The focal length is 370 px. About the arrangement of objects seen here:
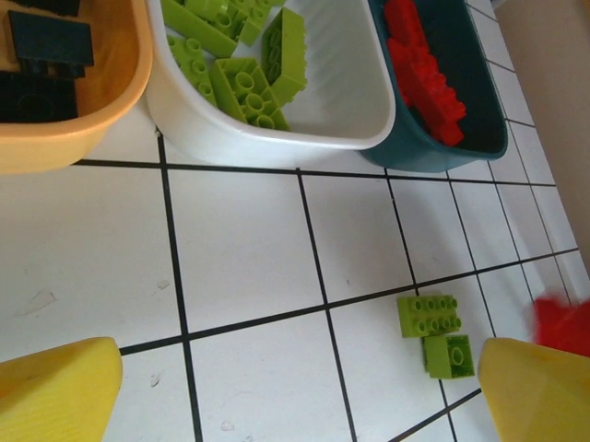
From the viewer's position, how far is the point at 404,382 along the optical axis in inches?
10.76

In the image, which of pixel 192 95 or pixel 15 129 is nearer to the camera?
pixel 15 129

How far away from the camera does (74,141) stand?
0.146 meters

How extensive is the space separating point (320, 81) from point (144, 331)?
8.99 inches

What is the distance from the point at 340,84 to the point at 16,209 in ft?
0.749

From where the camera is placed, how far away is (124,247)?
192 millimetres

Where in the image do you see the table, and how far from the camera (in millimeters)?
[240,257], 228 millimeters

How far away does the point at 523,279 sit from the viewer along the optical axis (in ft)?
1.371

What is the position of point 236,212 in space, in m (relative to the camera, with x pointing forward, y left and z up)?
(0.235, 0.037, 0.007)

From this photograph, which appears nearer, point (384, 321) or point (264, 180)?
point (264, 180)

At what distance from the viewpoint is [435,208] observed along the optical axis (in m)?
0.360

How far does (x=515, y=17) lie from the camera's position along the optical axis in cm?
66.0

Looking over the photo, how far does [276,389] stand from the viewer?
0.216m

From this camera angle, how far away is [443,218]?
14.31 inches

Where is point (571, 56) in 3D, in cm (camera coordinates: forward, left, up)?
(59.5, -45.7, 27.4)

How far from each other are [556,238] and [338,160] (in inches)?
15.48

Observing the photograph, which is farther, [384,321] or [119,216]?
[384,321]

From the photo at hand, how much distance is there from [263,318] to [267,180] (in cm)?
9.4
